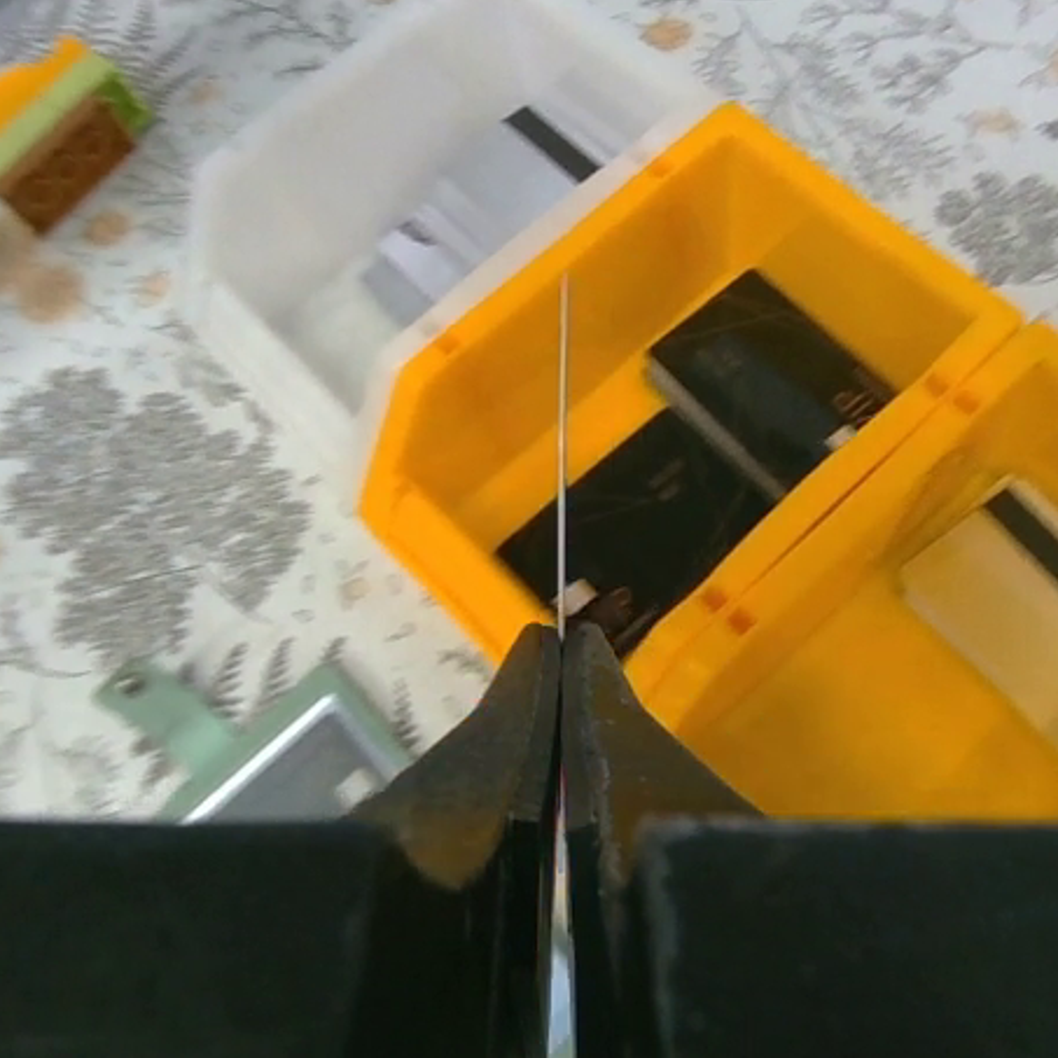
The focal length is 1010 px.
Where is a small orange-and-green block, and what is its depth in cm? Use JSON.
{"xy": [59, 120], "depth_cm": 43.8}
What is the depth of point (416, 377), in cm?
30.7
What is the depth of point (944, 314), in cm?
29.6
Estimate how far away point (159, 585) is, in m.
0.384
